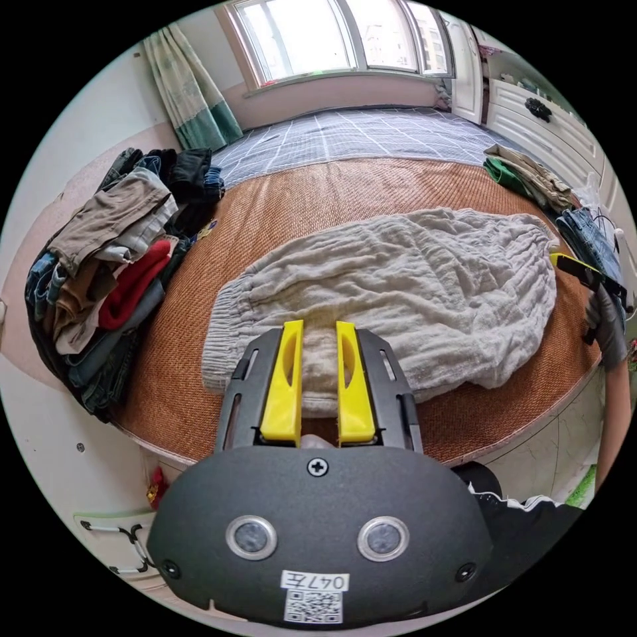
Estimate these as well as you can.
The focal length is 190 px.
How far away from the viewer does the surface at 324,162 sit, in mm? 1035
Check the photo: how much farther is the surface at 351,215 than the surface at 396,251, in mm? 238
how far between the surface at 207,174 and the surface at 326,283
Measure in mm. 1152
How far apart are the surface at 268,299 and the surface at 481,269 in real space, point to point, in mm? 622
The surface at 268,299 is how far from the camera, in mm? 486
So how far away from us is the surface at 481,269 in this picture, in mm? 413
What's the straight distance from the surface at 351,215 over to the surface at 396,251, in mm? 361
